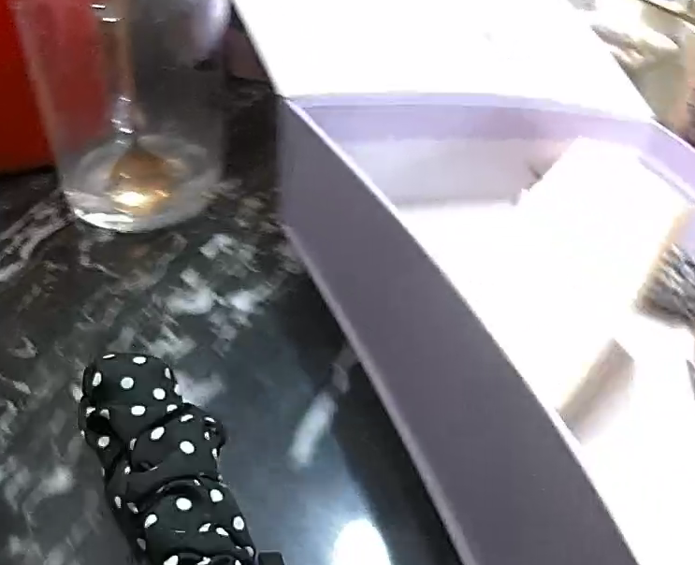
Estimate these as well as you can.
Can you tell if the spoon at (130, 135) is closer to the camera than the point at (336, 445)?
No

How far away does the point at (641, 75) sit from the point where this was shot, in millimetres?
436 millimetres

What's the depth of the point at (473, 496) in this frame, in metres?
0.134 metres

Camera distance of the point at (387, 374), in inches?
7.0 inches

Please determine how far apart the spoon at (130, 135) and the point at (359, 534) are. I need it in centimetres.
16.9 centimetres

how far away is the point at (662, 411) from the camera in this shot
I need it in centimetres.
19.3 centimetres

